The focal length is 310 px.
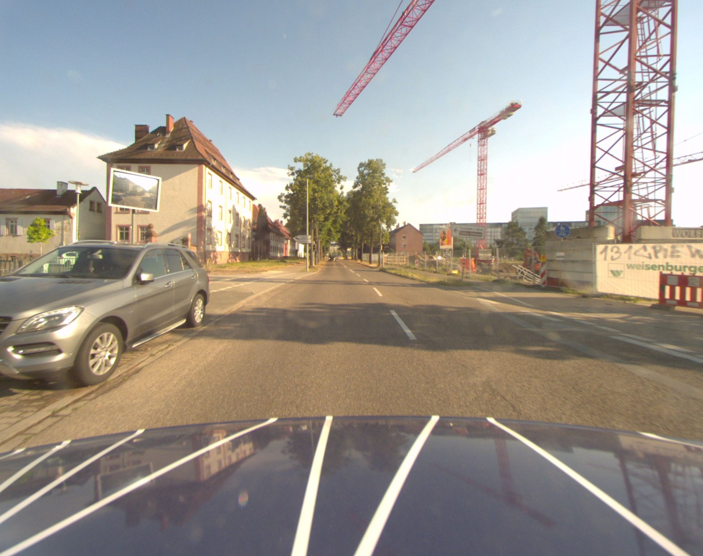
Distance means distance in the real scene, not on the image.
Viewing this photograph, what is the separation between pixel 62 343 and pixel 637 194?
22.2 metres

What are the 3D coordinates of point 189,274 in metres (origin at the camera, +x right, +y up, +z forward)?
(-3.41, 0.08, 6.33)

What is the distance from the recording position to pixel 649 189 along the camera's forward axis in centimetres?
1572

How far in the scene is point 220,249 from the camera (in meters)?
38.9

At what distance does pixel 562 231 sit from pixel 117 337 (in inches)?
637

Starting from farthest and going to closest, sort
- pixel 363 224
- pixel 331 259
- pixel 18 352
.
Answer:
pixel 331 259, pixel 363 224, pixel 18 352

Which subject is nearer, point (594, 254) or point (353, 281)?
point (594, 254)

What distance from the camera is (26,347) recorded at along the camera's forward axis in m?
2.95

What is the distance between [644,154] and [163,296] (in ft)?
69.6

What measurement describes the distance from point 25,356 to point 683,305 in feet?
46.8

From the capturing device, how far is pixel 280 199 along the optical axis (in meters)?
33.3

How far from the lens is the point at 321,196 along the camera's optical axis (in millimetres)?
31706

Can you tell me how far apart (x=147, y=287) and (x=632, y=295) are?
553 inches

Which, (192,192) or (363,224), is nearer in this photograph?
(192,192)

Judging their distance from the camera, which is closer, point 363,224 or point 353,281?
point 353,281

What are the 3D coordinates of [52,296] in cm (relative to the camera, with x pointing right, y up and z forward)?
(-366, -23, 358)

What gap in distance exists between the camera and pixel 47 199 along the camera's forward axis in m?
33.5

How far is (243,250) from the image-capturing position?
49.5 meters

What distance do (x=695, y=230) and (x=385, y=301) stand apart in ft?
42.6

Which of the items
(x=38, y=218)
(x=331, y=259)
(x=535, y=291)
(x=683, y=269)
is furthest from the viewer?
(x=331, y=259)

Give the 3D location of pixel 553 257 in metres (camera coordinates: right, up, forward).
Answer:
(10.50, 1.14, 17.31)

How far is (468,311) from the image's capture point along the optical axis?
933 centimetres

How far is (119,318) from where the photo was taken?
3.91m
